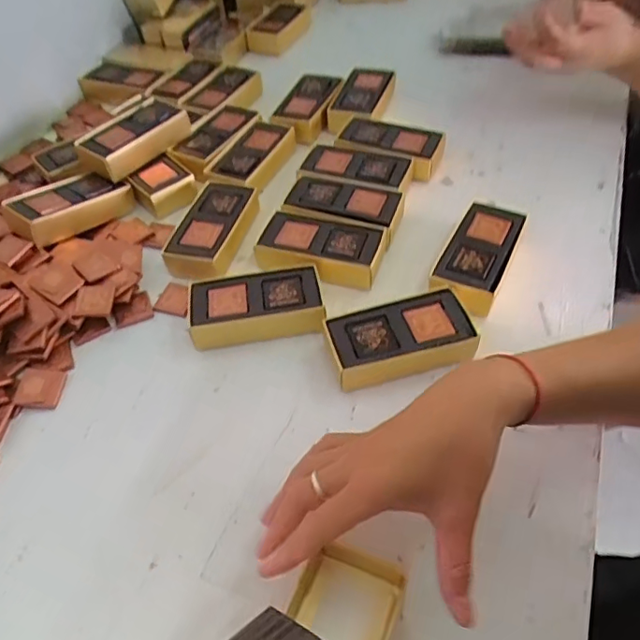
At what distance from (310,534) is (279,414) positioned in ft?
0.45

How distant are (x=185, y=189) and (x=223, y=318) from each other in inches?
7.95

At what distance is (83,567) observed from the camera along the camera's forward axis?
0.37m

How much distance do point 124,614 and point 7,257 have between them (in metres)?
0.36

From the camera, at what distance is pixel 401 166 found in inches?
23.71

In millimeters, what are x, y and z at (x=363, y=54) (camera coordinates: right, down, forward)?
(80, -489, 1023)

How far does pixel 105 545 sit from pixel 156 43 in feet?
2.39

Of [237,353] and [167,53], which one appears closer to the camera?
[237,353]

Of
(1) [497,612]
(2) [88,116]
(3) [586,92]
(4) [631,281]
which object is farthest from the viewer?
(4) [631,281]

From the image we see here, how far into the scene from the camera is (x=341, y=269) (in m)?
0.50

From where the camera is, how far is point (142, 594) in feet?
1.17

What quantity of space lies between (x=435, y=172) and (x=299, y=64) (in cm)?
65.4

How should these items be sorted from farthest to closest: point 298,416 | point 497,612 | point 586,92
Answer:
point 586,92
point 298,416
point 497,612

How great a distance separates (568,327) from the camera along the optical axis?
47.5 centimetres

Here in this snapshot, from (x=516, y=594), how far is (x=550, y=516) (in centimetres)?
6.1

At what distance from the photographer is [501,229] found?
0.51 meters

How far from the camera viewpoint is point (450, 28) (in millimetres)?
865

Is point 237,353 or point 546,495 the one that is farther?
point 237,353

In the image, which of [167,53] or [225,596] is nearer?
[225,596]

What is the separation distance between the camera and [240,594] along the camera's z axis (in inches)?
13.64

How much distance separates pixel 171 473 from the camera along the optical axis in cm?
40.9

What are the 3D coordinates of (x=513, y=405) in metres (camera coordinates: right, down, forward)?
(0.108, 0.048, 0.310)

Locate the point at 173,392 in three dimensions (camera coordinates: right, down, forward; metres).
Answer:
(-0.120, 0.059, 0.453)
